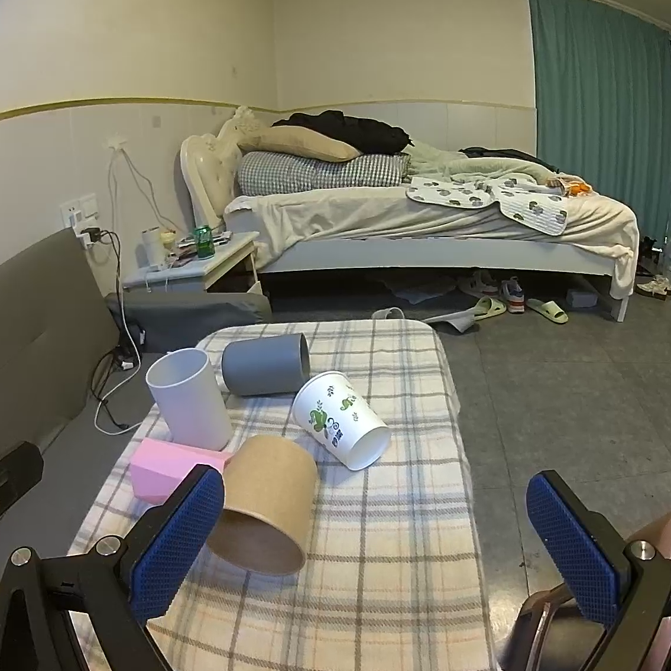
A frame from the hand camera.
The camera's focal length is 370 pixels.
Does the printed cup located at (342,419) fail to be nearer the lens than the brown cup located at (265,505)?
yes
Would the lens need a shorter focus distance for the brown cup located at (265,505) than for the printed cup located at (342,419)?
yes
